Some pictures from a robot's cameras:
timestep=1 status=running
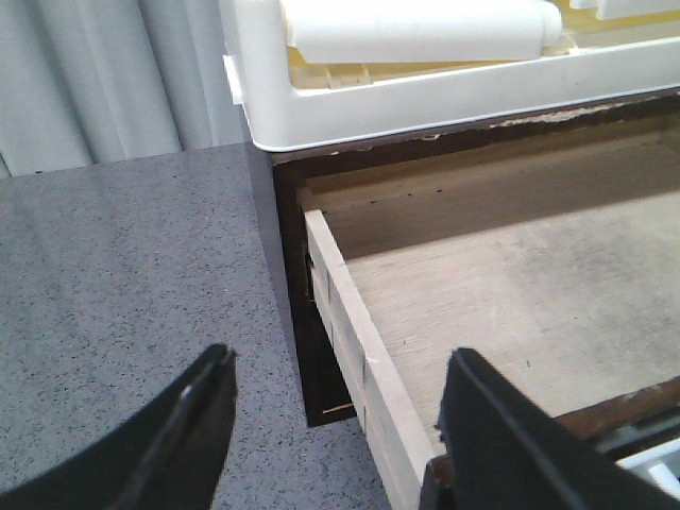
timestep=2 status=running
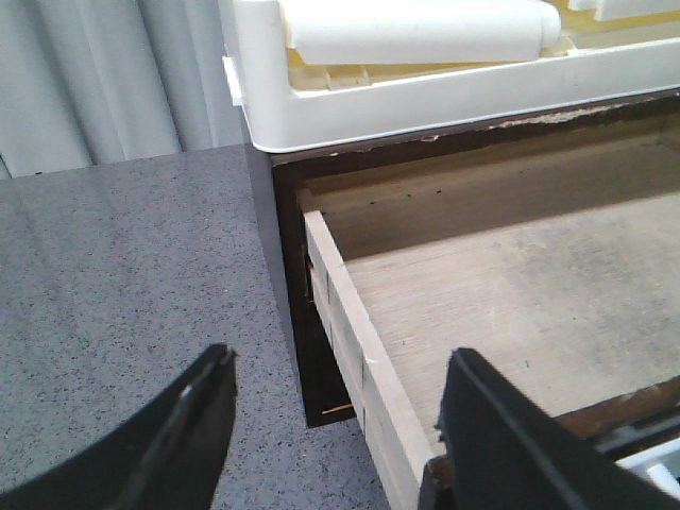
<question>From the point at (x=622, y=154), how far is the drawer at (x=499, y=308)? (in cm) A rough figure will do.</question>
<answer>The segment joining the point at (x=622, y=154) and the drawer at (x=499, y=308) has a length of 19 centimeters.</answer>
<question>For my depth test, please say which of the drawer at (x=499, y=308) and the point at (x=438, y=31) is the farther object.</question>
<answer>In this photo, of the drawer at (x=499, y=308) and the point at (x=438, y=31), the more distant one is the drawer at (x=499, y=308).</answer>
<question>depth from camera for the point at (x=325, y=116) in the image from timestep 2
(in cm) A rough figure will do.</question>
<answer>The camera depth at the point at (x=325, y=116) in the image from timestep 2 is 26 centimeters.</answer>
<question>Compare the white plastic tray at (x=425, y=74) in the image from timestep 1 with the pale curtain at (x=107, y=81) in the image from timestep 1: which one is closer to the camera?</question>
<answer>Of the white plastic tray at (x=425, y=74) in the image from timestep 1 and the pale curtain at (x=107, y=81) in the image from timestep 1, the shallower in depth is the white plastic tray.</answer>
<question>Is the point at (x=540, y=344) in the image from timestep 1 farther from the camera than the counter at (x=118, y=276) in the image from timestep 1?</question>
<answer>no</answer>
